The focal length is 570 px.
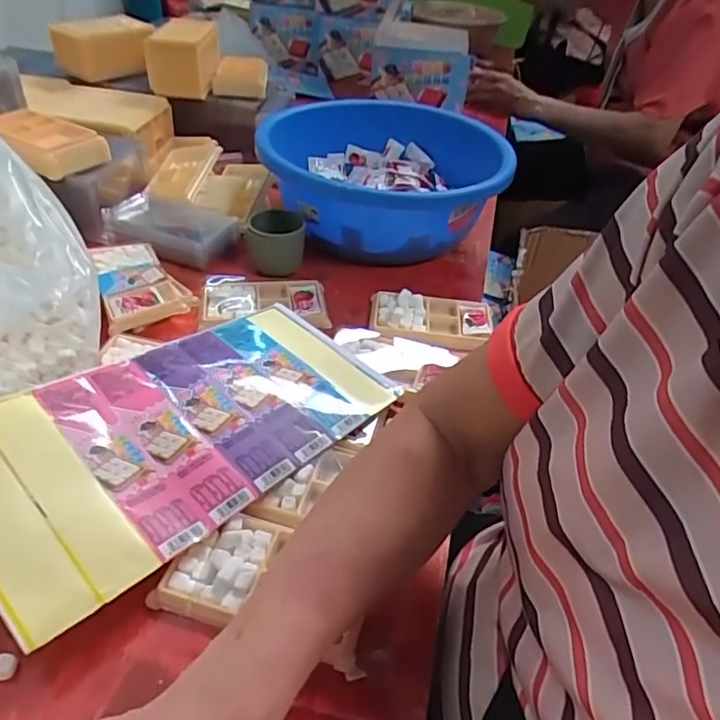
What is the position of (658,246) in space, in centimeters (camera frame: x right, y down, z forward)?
(13.1, -5.0, 25.2)

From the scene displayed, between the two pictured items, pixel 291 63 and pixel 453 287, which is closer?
pixel 453 287

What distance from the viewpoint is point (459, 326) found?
2.038ft

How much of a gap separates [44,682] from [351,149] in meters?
0.73

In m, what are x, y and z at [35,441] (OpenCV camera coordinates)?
(-0.226, 0.057, 0.400)

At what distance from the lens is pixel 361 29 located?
1172 millimetres

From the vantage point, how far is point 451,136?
0.83m

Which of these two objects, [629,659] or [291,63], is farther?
[291,63]

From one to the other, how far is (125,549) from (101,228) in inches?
17.93

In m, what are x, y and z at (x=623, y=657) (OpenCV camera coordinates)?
(0.106, 0.120, 0.231)

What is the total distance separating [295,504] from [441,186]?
0.57m

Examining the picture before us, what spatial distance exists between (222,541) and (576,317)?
0.900ft

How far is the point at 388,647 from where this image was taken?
0.37 m

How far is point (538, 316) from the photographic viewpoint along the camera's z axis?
0.30m

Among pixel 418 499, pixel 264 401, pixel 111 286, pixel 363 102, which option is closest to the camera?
pixel 418 499

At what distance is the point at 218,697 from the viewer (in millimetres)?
260

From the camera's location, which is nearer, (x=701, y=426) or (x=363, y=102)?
(x=701, y=426)

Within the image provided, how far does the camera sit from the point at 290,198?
0.67 meters

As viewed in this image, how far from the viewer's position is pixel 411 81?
1.05 meters

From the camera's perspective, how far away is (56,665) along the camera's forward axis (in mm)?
348

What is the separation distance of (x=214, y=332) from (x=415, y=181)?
42.8cm

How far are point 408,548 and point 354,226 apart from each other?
42.2cm

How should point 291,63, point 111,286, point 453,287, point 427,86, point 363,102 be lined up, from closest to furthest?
point 111,286
point 453,287
point 363,102
point 427,86
point 291,63
